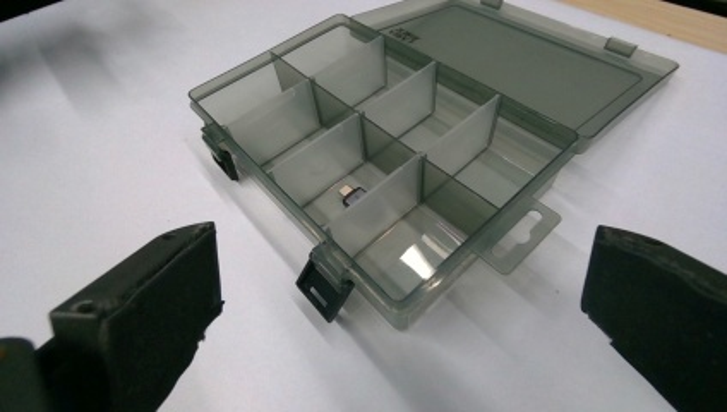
<question>Say the depth of the spot at (410, 208). Answer in m.</question>
<answer>0.215</answer>
<question>What's the distance from my viewpoint to the spot at (357, 160)? Answer in m.</question>
<answer>0.235</answer>
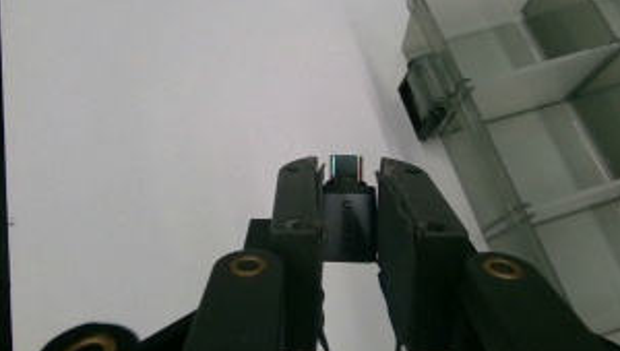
<question>Say the depth of the spot at (521, 250). Answer in m.</question>
<answer>0.150</answer>
<question>What's the distance from my viewpoint to the spot at (218, 110)? Answer in m.</question>
<answer>0.205</answer>
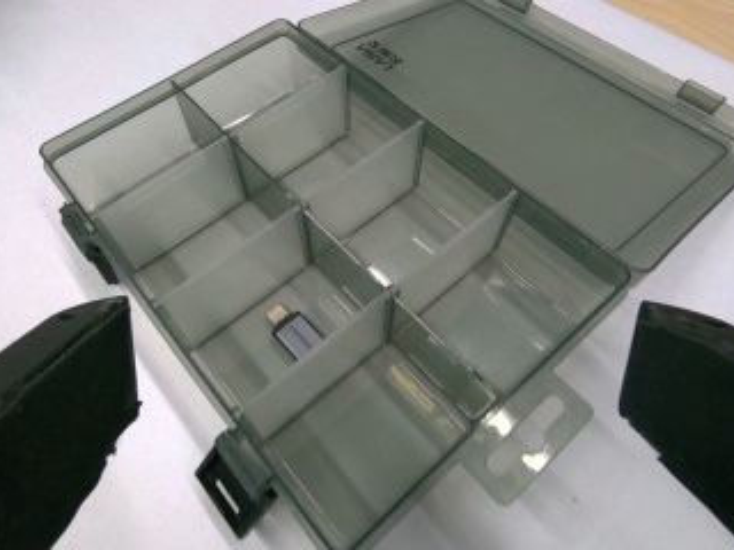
<question>Say the depth of the small grey adapter @ (297, 335). Answer in m.</question>
<answer>0.196</answer>
<question>What's the distance from my viewpoint to the spot at (35, 273)? Answer in m.</question>
<answer>0.215</answer>
